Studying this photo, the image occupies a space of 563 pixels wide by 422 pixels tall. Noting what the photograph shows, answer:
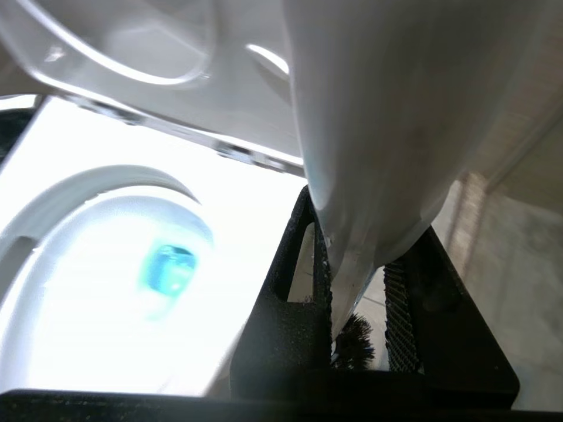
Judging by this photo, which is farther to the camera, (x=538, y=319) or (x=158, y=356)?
(x=538, y=319)

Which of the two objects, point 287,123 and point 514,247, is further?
point 514,247

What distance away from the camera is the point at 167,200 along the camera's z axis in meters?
0.563

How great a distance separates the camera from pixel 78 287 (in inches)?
23.29

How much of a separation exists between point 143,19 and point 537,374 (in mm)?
902

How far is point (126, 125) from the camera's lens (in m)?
0.534

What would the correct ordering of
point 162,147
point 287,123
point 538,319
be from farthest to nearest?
point 538,319
point 162,147
point 287,123

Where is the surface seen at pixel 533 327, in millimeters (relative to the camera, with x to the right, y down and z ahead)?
(536, 248, 748)

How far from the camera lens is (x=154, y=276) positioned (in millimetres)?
657

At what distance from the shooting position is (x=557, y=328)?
741 mm

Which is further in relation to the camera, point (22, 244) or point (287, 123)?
point (22, 244)

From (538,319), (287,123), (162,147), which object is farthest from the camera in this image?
(538,319)

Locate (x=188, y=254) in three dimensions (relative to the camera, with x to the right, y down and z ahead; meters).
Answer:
(-0.148, 0.070, 0.626)

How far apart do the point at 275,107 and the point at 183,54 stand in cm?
10.9

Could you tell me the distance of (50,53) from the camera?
459 mm

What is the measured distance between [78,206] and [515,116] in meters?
0.740

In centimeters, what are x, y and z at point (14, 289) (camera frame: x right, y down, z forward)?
(-35.1, 10.5, 53.1)

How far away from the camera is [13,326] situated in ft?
1.730

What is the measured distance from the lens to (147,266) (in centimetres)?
65.0

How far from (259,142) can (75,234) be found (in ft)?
1.060

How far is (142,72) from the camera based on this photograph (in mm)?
425

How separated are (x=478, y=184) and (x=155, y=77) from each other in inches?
29.16

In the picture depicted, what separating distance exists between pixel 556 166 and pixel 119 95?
0.770 m
